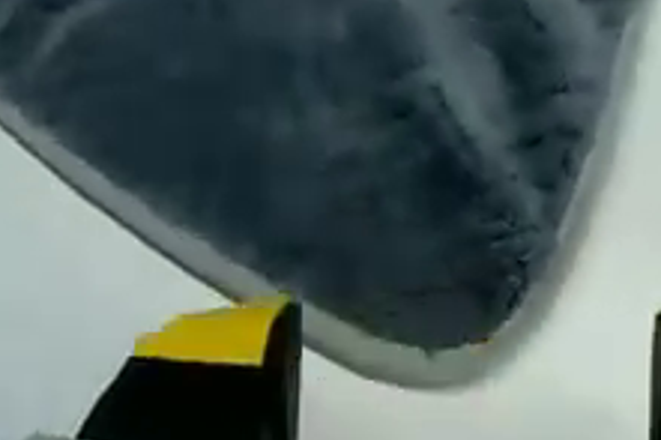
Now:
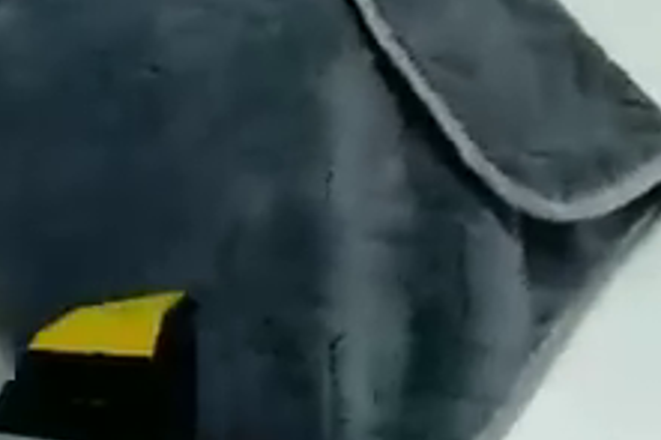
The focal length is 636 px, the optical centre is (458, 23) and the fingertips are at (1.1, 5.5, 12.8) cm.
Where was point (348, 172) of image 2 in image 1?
out of view
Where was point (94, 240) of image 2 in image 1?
[214, 100]
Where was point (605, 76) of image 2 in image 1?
out of view
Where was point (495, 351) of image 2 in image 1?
[580, 47]
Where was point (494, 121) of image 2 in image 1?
out of view
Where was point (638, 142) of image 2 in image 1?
out of view
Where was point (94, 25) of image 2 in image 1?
out of view
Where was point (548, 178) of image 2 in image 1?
out of view
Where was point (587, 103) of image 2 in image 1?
out of view
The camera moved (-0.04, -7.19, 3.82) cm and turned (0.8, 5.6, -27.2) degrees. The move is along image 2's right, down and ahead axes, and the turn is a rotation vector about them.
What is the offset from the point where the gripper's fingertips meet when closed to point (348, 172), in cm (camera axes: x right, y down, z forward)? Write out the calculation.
Same point in image 1: out of view, so can't triangulate
Depth by eye ≈ 18.8 cm
Right of the camera ≈ -3.4 cm
Down from the camera ≈ 4.5 cm
From the fingertips = (right, down, depth) − fingertips = (-3.4, 4.5, 18.8) − (1.1, 5.5, 12.8) = (-4.5, -1.0, 6.0) cm
Is that point where the fingertips would close? no
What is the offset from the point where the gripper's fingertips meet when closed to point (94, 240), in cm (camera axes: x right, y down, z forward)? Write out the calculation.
Same point in image 1: (214, 100)
Lens distortion: too large to triangulate
Depth by eye ≈ 14.0 cm
Right of the camera ≈ -9.6 cm
Down from the camera ≈ 5.7 cm
From the fingertips = (right, down, depth) − fingertips = (-9.6, 5.7, 14.0) − (1.1, 5.5, 12.8) = (-10.7, 0.2, 1.2) cm
Is that point where the fingertips would close? no
